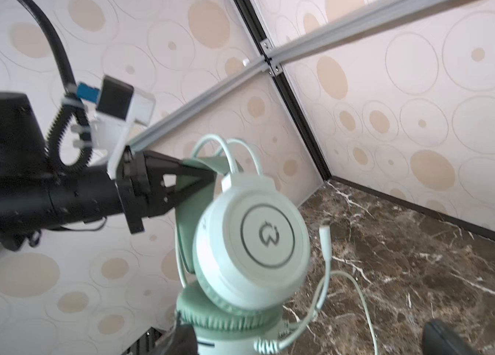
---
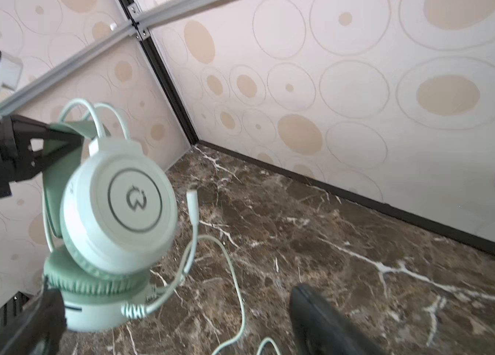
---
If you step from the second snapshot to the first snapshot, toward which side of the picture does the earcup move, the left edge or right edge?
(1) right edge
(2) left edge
1

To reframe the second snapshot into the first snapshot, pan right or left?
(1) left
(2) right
1

